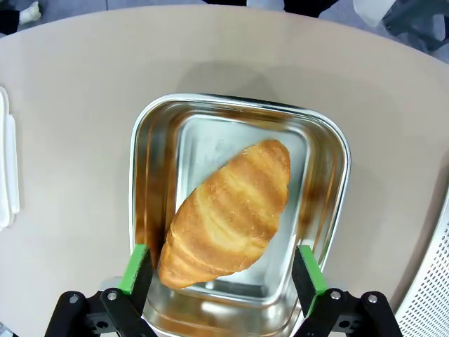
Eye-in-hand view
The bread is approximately 6cm in width.
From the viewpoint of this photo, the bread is 16cm away.
